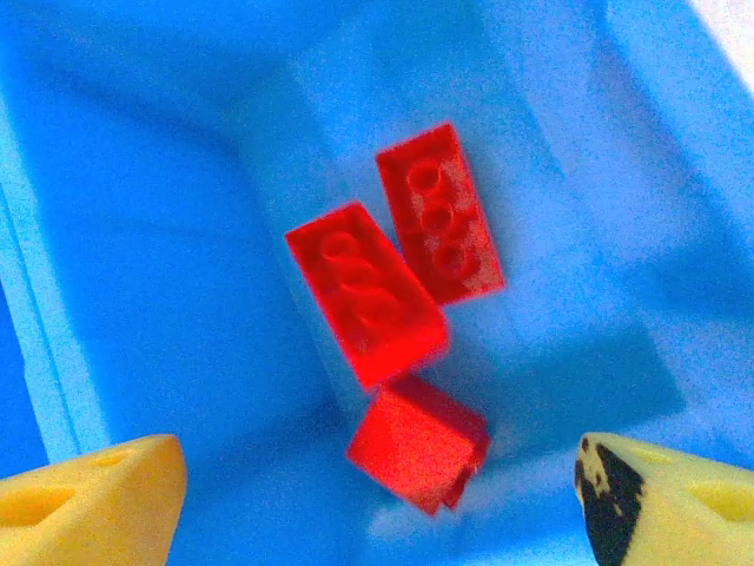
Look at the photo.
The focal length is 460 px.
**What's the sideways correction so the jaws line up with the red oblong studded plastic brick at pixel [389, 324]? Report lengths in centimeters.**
From here, 0.4 centimeters to the right.

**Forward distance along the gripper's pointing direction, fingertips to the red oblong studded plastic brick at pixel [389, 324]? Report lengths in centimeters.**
7.2 centimeters.

